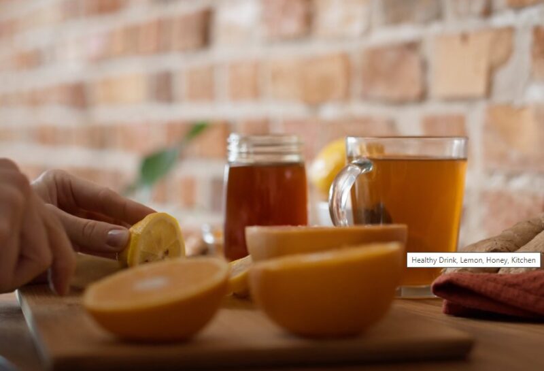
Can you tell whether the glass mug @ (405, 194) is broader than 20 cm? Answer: no
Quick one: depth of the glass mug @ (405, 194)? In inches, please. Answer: Looks like 35.6 in.
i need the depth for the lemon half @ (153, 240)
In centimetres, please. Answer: It's about 88.1 cm away.
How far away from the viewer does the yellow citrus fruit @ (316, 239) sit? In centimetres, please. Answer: I'd estimate 73.1 cm.
